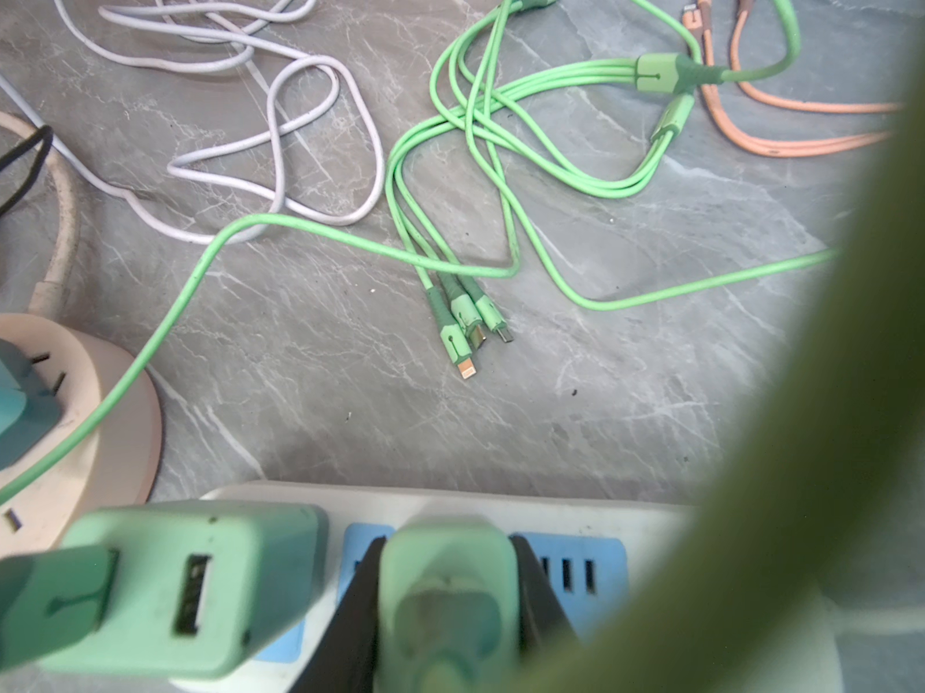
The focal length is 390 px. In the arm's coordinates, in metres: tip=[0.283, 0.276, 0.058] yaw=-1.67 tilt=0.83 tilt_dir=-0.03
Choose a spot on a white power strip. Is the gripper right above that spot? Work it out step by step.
White power strip: pixel (796, 665)
Going straight down, the gripper lands at: (445, 556)
Gap right in the image ≈ 0.091 m
Gap up in the image ≈ -0.026 m
Image right, in the arm's axes = (cos(yaw), sin(yaw)) = (cos(-1.67), sin(-1.67)) = (-0.099, -0.995)
Image up, in the arm's axes = (-sin(yaw), cos(yaw)) = (0.995, -0.099)
Move = gap right × image right + gap up × image up = 0.091 × (-0.099, -0.995) + (-0.026) × (0.995, -0.099) = (-0.035, -0.088) m
New position = tip + move = (0.283, 0.276) + (-0.035, -0.088) = (0.248, 0.188) m
Length of the move = √((-0.035)² + (-0.088)²) = 0.095 m
Lined up (within 0.02 m)? 0.095 ≥ 0.02, so no
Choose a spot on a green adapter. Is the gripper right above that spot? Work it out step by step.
Green adapter: pixel (218, 564)
Going straight down, the gripper lands at: (445, 556)
Gap right in the image ≈ -0.042 m
Gap up in the image ≈ 0.002 m
Image right, in the arm's axes = (cos(yaw), sin(yaw)) = (cos(-1.67), sin(-1.67)) = (-0.099, -0.995)
Image up, in the arm's axes = (-sin(yaw), cos(yaw)) = (0.995, -0.099)
Move = gap right × image right + gap up × image up = -0.042 × (-0.099, -0.995) + 0.002 × (0.995, -0.099) = (0.006, 0.042) m
New position = tip + move = (0.283, 0.276) + (0.006, 0.042) = (0.289, 0.318) m
Length of the move = √(0.006² + 0.042²) = 0.042 m
Lined up (within 0.02 m)? 0.042 ≥ 0.02, so no
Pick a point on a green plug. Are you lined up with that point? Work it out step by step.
Green plug: pixel (454, 340)
Going straight down, the gripper lands at: (445, 556)
Gap right in the image ≈ 0.000 m
Gap up in the image ≈ 0.068 m
Image right, in the arm's axes = (cos(yaw), sin(yaw)) = (cos(-1.67), sin(-1.67)) = (-0.099, -0.995)
Image up, in the arm's axes = (-sin(yaw), cos(yaw)) = (0.995, -0.099)
Move = gap right × image right + gap up × image up = 0.000 × (-0.099, -0.995) + 0.068 × (0.995, -0.099) = (0.068, -0.007) m
New position = tip + move = (0.283, 0.276) + (0.068, -0.007) = (0.351, 0.269) m
Length of the move = √(0.068² + (-0.007)²) = 0.068 m
Lined up (within 0.02 m)? 0.068 ≥ 0.02, so no
